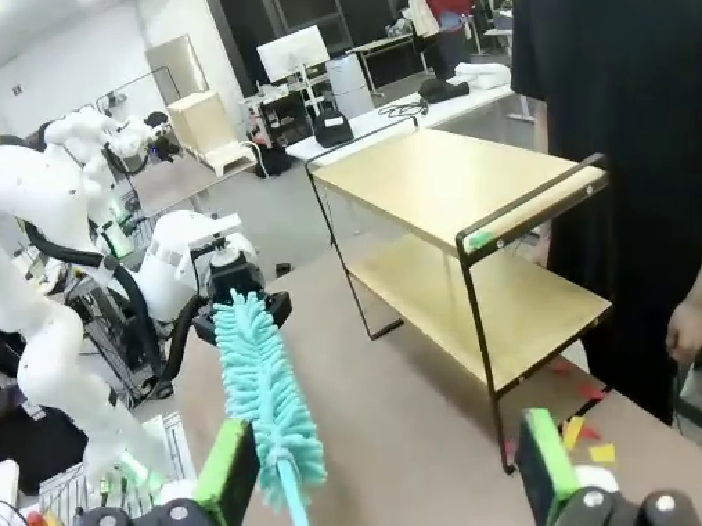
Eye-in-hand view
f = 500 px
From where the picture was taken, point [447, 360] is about 83 cm away.
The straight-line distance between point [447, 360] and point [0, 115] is 538 cm.
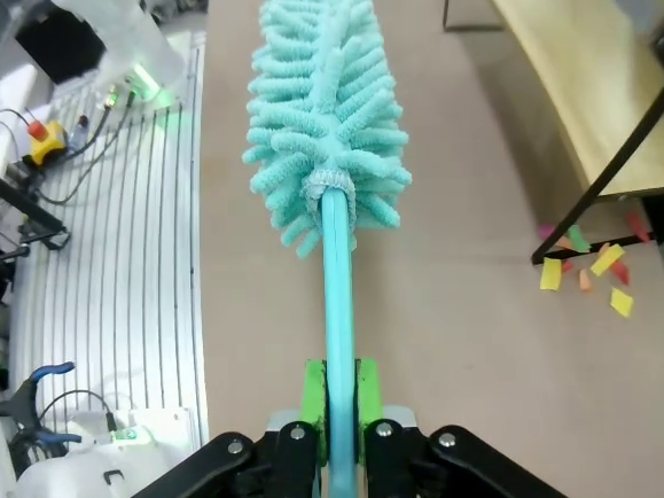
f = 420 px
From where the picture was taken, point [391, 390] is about 42 cm away.
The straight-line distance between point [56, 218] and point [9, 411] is 40 cm.
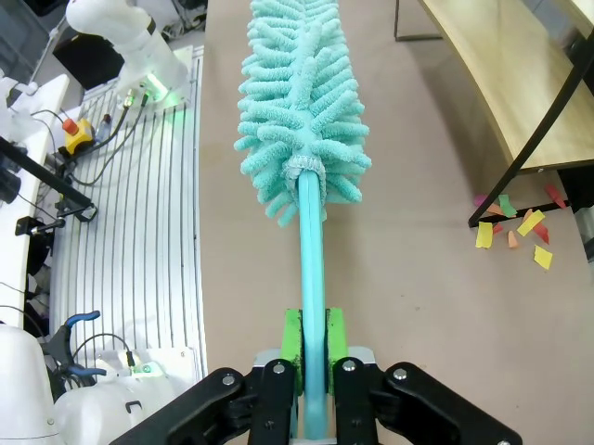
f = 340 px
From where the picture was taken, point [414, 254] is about 43 cm away.
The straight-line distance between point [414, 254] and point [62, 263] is 81 cm.
